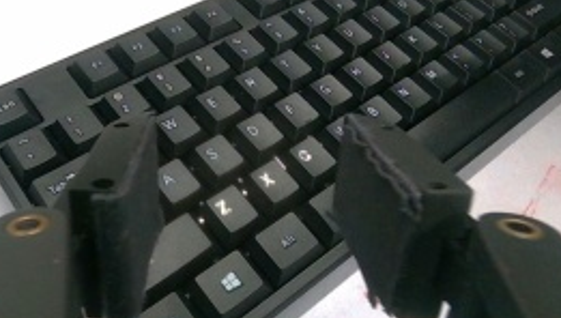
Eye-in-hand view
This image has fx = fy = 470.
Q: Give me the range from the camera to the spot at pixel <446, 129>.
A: 7.7 in
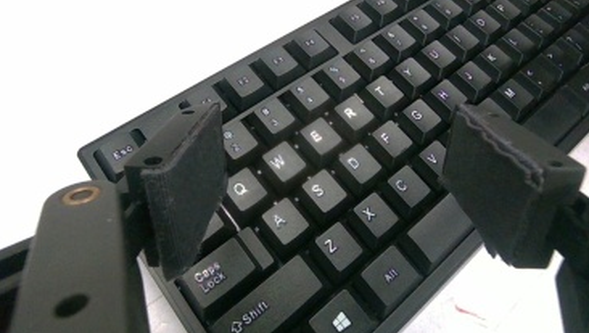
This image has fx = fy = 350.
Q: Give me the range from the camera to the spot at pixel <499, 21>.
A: 7.0 in
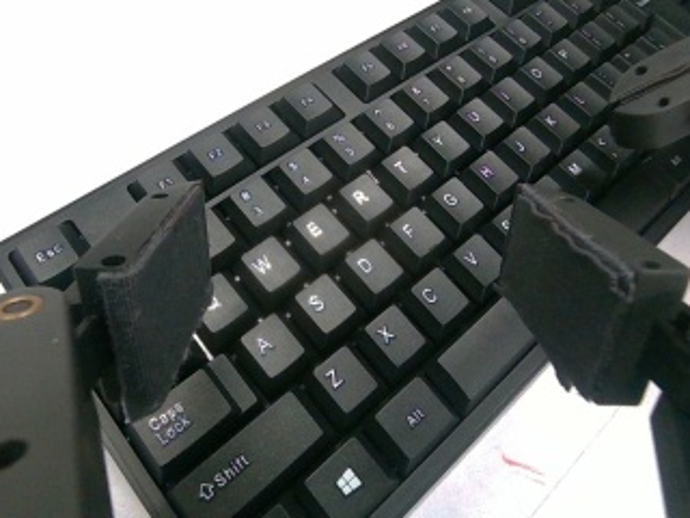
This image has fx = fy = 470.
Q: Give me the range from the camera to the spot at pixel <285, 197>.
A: 5.9 in
